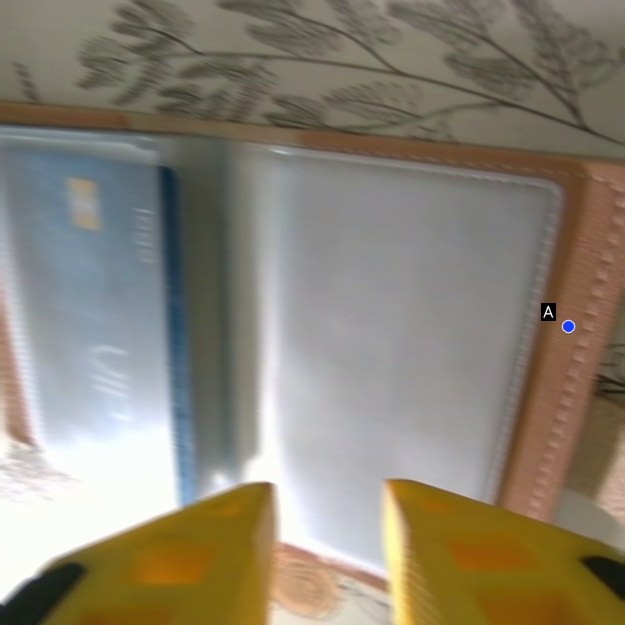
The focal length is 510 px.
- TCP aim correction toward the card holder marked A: Right by 4 cm, then up by 3 cm
